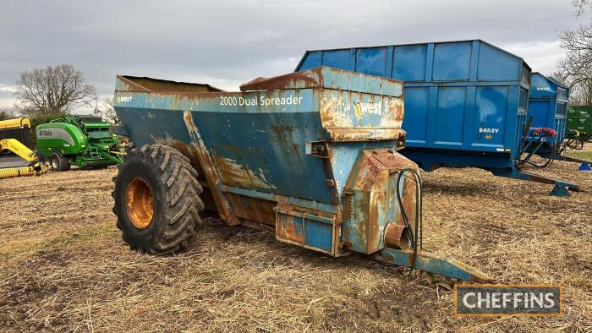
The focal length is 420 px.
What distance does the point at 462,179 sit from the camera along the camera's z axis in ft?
34.3

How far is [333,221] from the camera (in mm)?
3703

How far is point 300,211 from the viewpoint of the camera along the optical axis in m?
3.98

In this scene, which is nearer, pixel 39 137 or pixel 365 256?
pixel 365 256

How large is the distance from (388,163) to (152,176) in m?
2.39

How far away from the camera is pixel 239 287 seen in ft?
11.6

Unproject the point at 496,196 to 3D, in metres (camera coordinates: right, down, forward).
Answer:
(3.96, 0.59, 8.26)

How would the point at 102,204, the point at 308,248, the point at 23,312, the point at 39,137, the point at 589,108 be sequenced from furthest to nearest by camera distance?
the point at 589,108 → the point at 39,137 → the point at 102,204 → the point at 308,248 → the point at 23,312

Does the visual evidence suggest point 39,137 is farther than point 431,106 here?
Yes

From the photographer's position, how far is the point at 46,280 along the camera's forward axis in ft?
12.3

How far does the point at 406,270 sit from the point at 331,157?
1373 millimetres

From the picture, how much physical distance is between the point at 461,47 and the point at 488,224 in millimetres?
3562

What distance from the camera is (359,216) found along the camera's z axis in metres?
3.70

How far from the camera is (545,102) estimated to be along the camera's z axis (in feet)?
37.3

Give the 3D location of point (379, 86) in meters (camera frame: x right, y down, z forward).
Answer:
(0.83, -0.80, 4.18)

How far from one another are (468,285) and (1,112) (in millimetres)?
38212

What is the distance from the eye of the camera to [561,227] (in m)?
5.79

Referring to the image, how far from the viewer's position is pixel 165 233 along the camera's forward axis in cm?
417

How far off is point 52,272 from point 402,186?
135 inches

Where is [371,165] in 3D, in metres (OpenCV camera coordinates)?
(0.69, -0.01, 3.80)

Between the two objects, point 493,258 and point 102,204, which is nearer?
point 493,258

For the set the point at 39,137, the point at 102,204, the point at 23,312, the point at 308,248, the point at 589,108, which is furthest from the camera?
the point at 589,108

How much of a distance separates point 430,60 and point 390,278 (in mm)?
5590
